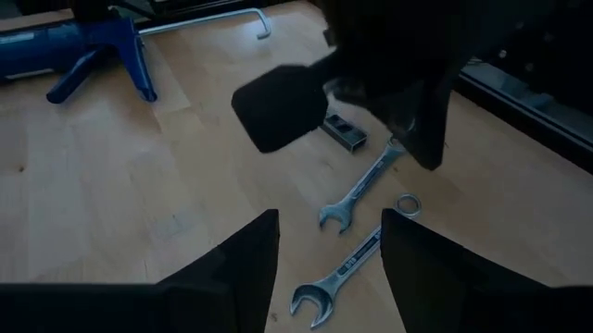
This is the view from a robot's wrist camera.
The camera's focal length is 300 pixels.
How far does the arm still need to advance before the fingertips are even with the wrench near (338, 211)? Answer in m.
About 0.14m.
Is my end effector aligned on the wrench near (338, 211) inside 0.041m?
No.
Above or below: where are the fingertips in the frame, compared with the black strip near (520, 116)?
The fingertips appear below the black strip near (520, 116) in the frame.
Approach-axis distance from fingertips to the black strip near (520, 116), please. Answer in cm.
Still 24cm.
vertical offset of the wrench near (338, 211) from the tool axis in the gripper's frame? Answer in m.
You'd move 0.07m down.
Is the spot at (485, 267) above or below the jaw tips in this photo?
In the photo, the spot at (485, 267) is below the jaw tips.
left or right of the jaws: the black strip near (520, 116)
Easy: right.
